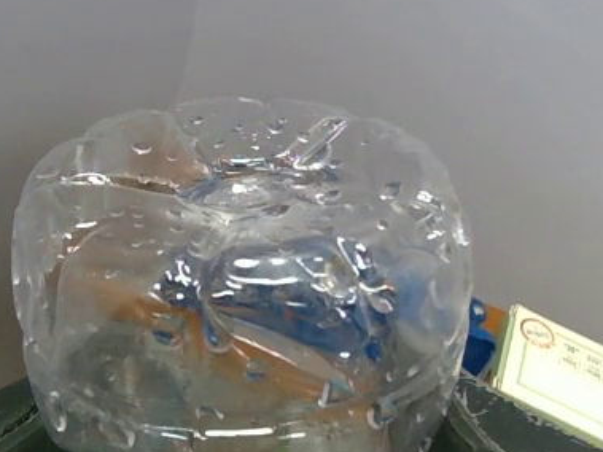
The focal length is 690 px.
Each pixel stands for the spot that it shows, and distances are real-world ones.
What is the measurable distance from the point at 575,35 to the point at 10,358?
16.17 inches

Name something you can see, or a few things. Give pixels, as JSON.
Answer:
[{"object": "clear bottle", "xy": [239, 258]}]

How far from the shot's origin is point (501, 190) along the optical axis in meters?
0.393

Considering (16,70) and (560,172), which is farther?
(560,172)

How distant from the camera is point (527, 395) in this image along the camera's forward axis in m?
0.292

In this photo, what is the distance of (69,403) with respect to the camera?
0.098 m

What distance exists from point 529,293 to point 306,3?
0.715 feet

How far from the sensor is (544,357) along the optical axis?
0.310 m

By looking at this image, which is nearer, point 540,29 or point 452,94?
point 540,29

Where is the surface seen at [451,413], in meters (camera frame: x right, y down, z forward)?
(0.020, 0.025, 0.094)

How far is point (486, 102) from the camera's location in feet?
1.218

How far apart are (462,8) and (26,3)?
21.2 cm

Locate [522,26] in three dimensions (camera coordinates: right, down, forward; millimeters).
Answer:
(110, -100, 342)

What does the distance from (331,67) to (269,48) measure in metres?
0.043

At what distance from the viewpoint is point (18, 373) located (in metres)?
0.497

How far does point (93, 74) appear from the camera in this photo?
38.5cm

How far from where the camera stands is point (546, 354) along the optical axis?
31.1 cm
